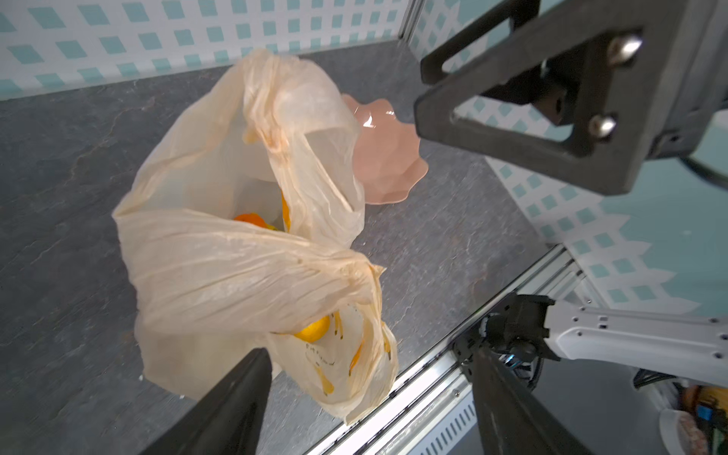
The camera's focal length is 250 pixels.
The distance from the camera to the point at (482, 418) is 3.4 inches.
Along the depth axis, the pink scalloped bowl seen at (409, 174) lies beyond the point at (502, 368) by 18.7 inches.
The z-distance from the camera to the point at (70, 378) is 13.2 inches.
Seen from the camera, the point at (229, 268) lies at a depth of 4.7 inches.
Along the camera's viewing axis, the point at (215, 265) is 4.7 inches out.
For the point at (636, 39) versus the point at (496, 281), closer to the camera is the point at (636, 39).
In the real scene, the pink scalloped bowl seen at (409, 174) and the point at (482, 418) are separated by 19.7 inches, point to point.
